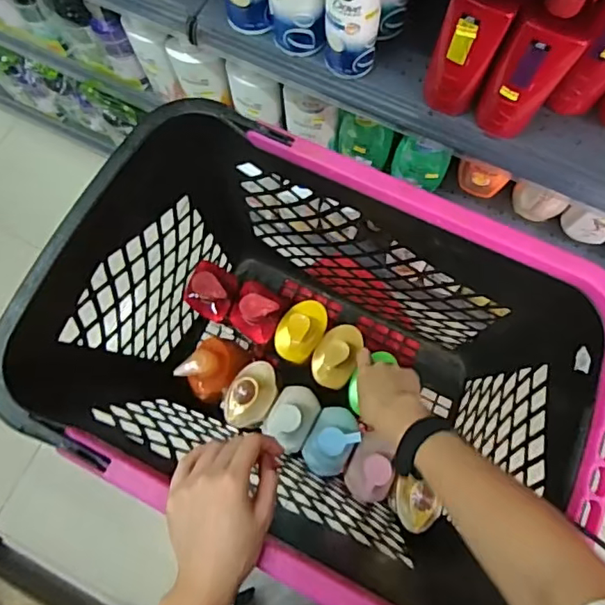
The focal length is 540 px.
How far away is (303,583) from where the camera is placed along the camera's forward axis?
48.6 centimetres

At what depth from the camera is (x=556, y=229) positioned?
96.7 centimetres

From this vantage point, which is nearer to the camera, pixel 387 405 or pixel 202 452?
pixel 202 452

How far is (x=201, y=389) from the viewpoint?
0.765 m

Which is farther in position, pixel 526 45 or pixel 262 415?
pixel 262 415

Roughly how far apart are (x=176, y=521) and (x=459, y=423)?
0.546 meters

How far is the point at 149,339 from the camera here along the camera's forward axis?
32.38 inches

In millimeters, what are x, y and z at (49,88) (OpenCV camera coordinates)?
(-608, -528, 1264)

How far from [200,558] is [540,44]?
55.1cm

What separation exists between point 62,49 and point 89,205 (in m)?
0.686

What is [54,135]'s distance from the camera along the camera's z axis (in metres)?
1.437

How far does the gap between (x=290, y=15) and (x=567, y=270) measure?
44.5cm

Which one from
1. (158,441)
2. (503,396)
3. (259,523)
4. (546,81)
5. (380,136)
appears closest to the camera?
(259,523)

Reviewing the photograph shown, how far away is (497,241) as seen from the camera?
0.546 metres

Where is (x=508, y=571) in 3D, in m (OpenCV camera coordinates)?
(0.140, 0.174, 0.387)

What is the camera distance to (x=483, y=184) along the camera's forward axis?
939 mm

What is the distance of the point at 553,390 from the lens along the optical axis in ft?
2.004

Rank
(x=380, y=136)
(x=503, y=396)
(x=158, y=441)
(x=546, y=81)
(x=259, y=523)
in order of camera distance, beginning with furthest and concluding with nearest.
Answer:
(x=380, y=136), (x=503, y=396), (x=158, y=441), (x=546, y=81), (x=259, y=523)

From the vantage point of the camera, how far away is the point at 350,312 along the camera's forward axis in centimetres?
98.1

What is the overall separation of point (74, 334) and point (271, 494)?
0.976 ft

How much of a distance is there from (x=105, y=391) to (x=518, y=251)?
54.0 cm

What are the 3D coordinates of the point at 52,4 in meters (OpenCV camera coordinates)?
(-0.452, -0.546, 0.921)
